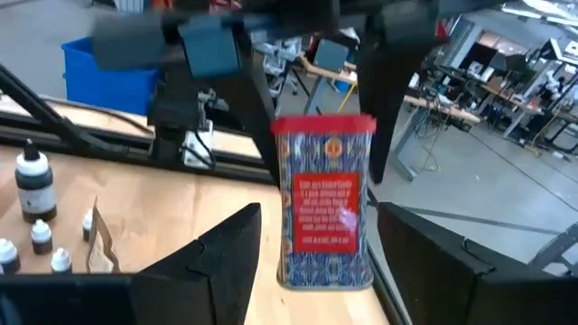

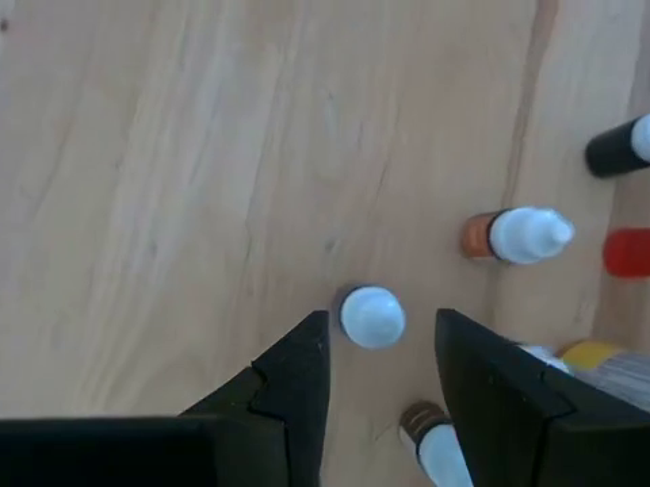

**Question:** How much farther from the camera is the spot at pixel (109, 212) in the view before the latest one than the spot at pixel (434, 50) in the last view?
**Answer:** 0.9 feet.

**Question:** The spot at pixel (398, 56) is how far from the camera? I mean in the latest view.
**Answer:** 0.5 feet.

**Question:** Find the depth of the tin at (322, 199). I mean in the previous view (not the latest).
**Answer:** 0.4 feet.

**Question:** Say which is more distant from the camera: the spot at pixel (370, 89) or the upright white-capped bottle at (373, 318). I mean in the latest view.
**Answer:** The spot at pixel (370, 89).

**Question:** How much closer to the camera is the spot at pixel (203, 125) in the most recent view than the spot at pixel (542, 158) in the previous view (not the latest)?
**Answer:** 16.9 feet.

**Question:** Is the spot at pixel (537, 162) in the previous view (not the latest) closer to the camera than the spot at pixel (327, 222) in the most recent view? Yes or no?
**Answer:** No.

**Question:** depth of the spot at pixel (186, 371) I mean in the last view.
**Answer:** 0.5 feet.

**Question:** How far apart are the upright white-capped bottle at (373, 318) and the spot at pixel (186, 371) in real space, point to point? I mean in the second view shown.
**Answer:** 0.2 feet.

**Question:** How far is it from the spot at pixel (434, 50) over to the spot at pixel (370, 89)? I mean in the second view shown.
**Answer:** 0.1 feet.

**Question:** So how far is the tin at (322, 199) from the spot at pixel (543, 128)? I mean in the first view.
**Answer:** 22.8 feet.

